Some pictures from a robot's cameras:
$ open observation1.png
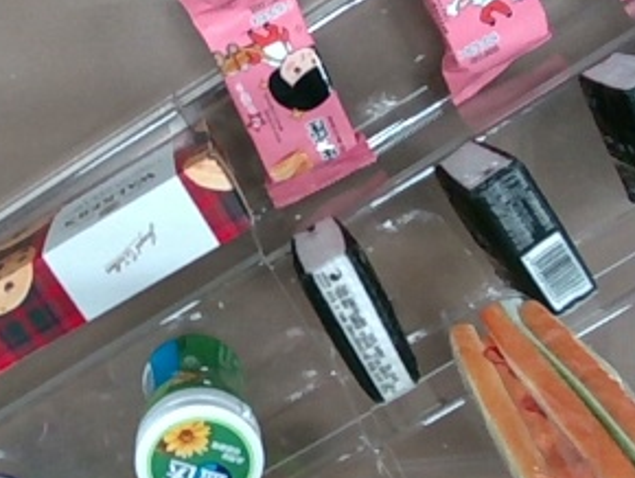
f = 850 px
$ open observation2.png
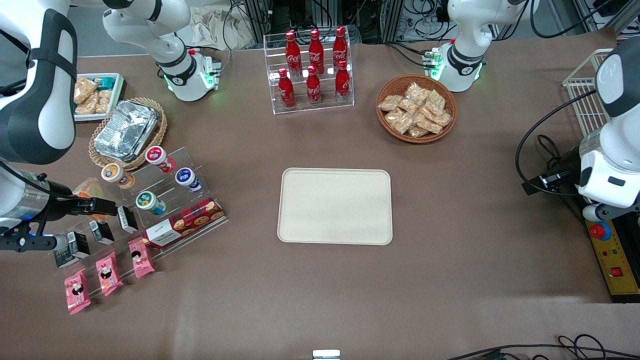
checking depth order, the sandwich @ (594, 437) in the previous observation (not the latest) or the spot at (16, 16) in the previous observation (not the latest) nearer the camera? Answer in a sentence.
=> The closer one is the sandwich @ (594, 437) in the previous observation (not the latest).
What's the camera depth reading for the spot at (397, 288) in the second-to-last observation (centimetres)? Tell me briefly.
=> 48.8 centimetres, roughly.
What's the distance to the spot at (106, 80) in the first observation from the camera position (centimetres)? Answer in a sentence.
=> Its depth is about 46.7 centimetres.
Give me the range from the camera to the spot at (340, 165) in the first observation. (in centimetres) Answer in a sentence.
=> It's about 44.6 centimetres away.
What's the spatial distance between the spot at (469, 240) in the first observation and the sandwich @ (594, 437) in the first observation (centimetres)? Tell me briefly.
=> 18.9 centimetres
